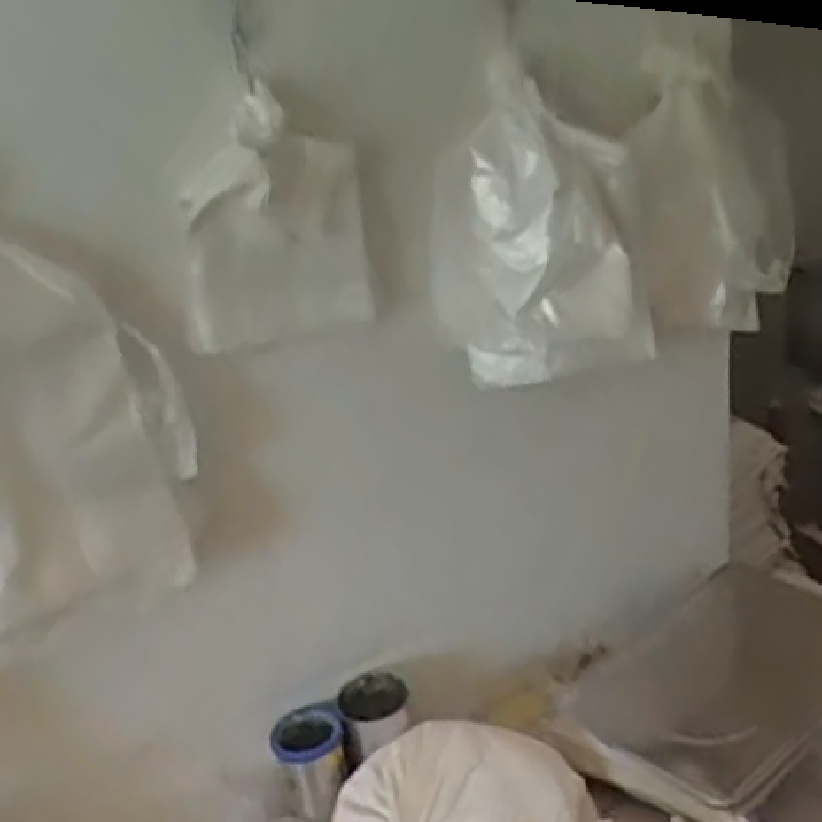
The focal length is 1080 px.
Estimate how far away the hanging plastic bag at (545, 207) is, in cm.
101.4
